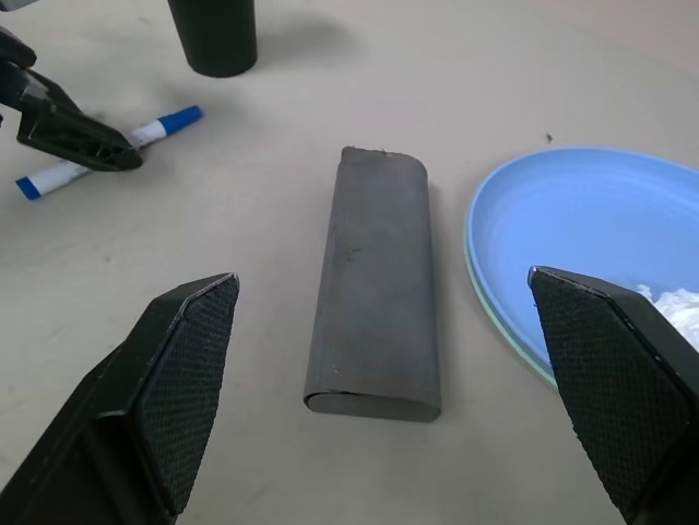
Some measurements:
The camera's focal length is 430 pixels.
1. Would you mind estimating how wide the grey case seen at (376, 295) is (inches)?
Maybe 2.3 inches.
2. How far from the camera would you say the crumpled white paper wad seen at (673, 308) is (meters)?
The camera is 0.212 meters from the crumpled white paper wad seen at (673, 308).
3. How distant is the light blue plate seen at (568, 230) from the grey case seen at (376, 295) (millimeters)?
Close to 132 millimeters.
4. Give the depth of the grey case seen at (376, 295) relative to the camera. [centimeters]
The camera is 21.9 centimeters from the grey case seen at (376, 295).
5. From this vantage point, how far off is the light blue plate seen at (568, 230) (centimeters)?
The depth is 26.1 centimeters.
